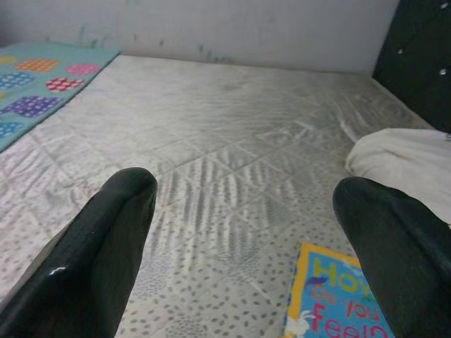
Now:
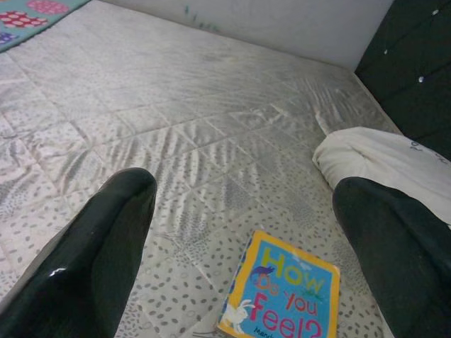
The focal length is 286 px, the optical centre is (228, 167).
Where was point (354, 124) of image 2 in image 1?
[381, 126]
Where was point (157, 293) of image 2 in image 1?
[218, 312]
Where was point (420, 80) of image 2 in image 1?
[441, 73]
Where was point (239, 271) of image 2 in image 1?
[293, 283]
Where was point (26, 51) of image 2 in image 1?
[71, 110]
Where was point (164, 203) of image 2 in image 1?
[211, 227]
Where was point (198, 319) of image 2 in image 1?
[262, 334]
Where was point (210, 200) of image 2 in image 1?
[253, 219]
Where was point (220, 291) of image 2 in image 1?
[278, 305]
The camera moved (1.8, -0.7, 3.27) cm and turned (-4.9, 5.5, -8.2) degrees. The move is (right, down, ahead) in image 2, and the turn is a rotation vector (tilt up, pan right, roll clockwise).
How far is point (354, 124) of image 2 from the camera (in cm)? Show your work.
In image 1: (381, 126)
Lens distortion: small
Corrected for the turn = (381, 126) rotated by (4.9, -5.5, 8.2) degrees = (355, 123)
Shift in x = 355 − 354 = 1 px, too small to triangulate
Estimated depth ≈ 101.8 cm
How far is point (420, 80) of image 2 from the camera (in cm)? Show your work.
In image 1: (441, 73)
Lens distortion: small
Corrected for the turn = (441, 73) rotated by (4.9, -5.5, 8.2) degrees = (418, 81)
Shift in x = 418 − 420 = -2 px, too small to triangulate
Estimated depth ≈ 102.0 cm
